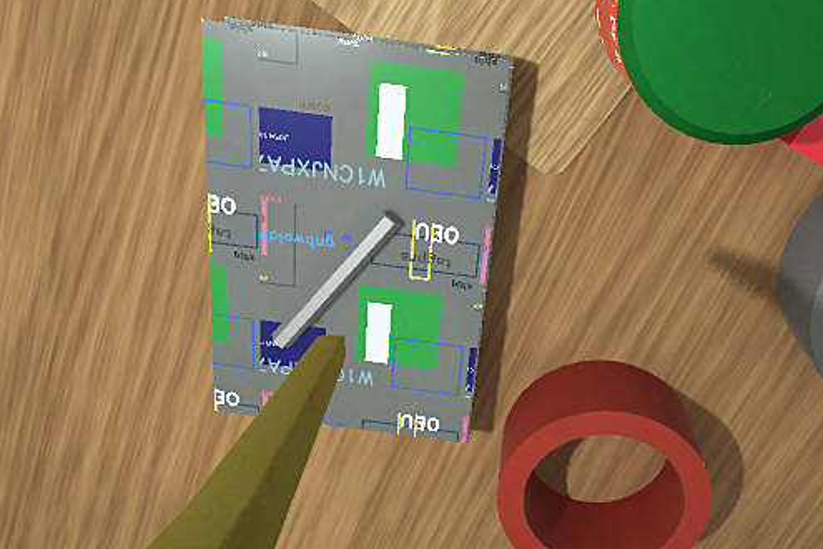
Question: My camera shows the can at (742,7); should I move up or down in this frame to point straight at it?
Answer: Go up to aim at the can at (742,7).

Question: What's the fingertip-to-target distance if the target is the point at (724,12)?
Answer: Something like 11.7 cm.

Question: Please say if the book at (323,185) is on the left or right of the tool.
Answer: Left, as far as I can tell.

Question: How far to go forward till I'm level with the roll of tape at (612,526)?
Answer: Around 18.6 cm to go.

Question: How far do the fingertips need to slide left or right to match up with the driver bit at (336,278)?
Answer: Close to 9.4 cm to the left.

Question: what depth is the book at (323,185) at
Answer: Depth: 31.6 cm.

